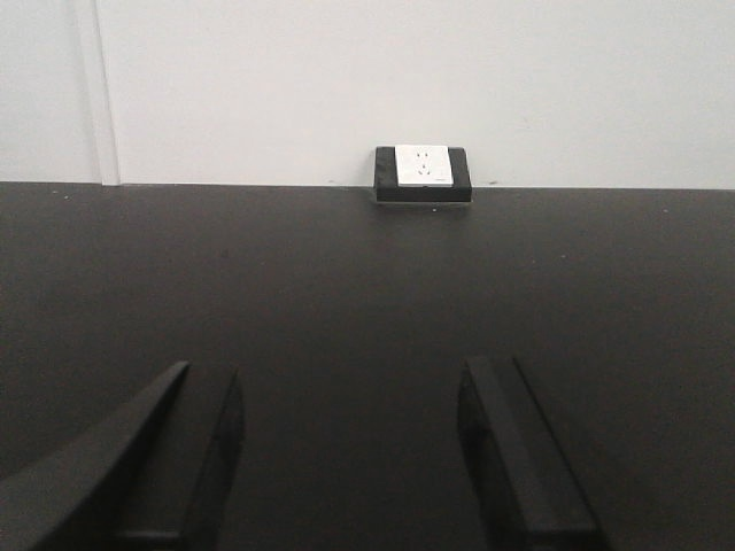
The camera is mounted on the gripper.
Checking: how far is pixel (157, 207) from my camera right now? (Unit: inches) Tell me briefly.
32.2 inches from the camera.
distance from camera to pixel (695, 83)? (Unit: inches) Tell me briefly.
It's roughly 35.0 inches from the lens.
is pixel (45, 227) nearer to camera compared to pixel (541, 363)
no
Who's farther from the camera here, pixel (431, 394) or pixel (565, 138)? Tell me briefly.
The farther one is pixel (565, 138).
